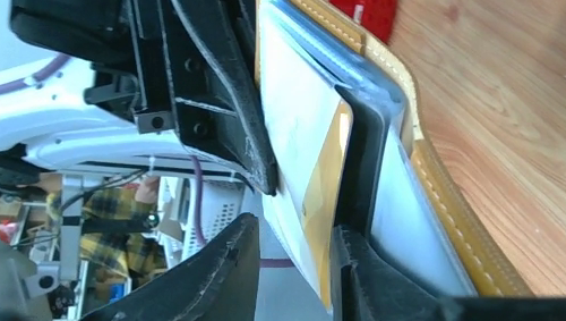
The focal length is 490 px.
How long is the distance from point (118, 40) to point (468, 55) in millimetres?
233

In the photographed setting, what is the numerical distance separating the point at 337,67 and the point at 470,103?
235 millimetres

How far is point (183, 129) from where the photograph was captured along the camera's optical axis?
0.231m

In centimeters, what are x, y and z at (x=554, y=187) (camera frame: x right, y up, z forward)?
(14.9, -1.5, 25.8)

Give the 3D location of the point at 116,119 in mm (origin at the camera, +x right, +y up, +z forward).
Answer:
(-148, 36, 441)

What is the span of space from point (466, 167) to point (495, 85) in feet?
0.190

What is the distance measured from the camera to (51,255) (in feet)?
2.941

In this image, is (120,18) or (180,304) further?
(120,18)

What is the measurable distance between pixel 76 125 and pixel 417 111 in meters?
0.415

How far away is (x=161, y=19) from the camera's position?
217mm

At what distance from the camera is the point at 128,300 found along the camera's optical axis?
3.32 inches

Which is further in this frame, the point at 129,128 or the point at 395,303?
the point at 129,128

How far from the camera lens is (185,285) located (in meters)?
0.090

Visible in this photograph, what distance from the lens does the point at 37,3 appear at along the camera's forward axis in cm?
26.7

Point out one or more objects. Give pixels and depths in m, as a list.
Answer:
- holder (448, 220): 0.099 m

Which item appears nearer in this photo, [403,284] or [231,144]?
[403,284]

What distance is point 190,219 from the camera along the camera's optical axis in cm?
89.4

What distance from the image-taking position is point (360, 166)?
0.127 meters
